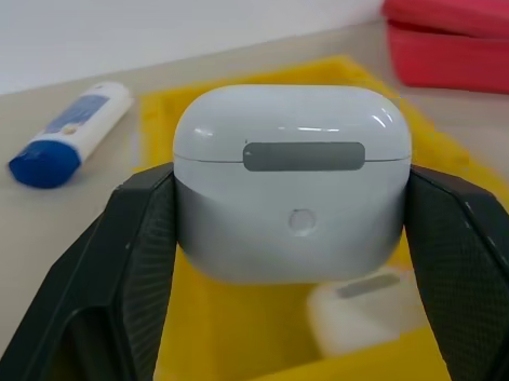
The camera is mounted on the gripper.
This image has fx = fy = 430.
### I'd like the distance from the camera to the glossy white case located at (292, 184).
~8.6cm

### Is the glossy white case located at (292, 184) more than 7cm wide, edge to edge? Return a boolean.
false

